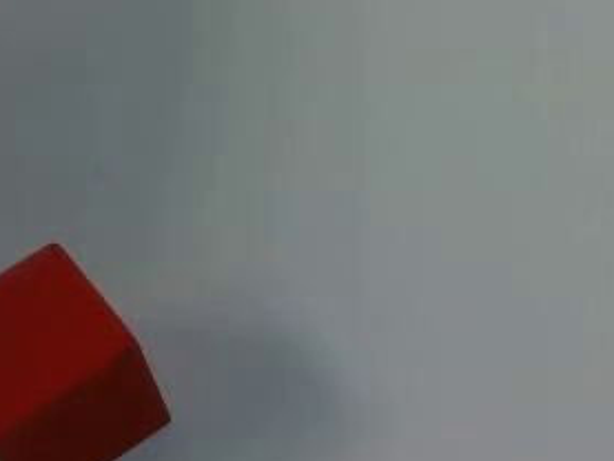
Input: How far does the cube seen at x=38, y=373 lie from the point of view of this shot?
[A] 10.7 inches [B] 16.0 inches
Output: B
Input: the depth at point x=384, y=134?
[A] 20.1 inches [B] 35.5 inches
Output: A
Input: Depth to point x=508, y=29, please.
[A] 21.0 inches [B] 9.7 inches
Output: A
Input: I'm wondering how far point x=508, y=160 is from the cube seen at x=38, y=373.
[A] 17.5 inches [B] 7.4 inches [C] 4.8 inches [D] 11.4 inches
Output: B
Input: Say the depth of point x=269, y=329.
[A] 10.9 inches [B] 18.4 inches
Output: B
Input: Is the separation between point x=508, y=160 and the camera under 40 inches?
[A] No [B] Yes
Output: B
